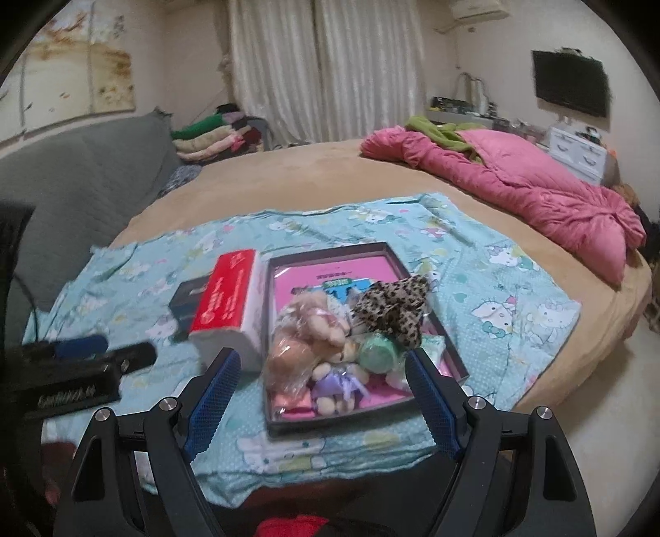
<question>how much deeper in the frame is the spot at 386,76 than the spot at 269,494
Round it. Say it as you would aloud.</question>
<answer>one hundred ninety-seven centimetres</answer>
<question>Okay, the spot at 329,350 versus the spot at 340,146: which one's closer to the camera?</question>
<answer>the spot at 329,350</answer>
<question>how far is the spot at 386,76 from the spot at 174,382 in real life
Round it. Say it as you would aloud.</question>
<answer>three hundred thirty-one centimetres</answer>
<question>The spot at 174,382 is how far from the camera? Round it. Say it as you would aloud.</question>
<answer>thirty centimetres</answer>
